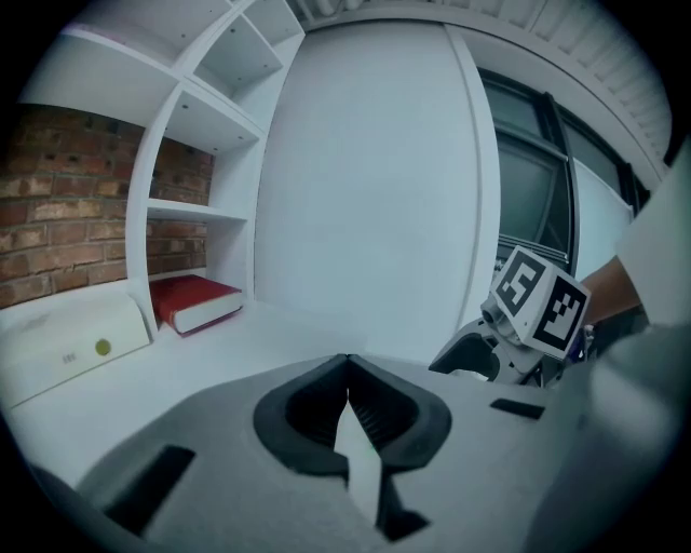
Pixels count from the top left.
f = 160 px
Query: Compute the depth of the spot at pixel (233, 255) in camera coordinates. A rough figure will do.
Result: approx. 43 centimeters
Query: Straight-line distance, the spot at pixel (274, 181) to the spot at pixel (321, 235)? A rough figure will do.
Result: approx. 39 centimeters
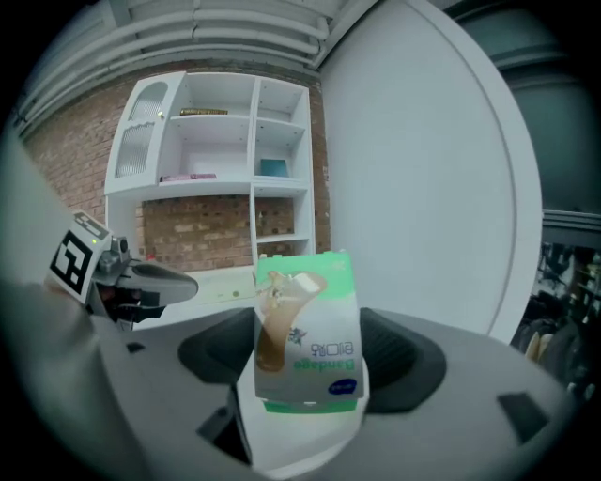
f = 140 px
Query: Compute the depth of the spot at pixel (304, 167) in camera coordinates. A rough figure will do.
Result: approx. 70 centimeters
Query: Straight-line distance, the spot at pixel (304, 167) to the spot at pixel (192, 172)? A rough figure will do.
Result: approx. 65 centimeters
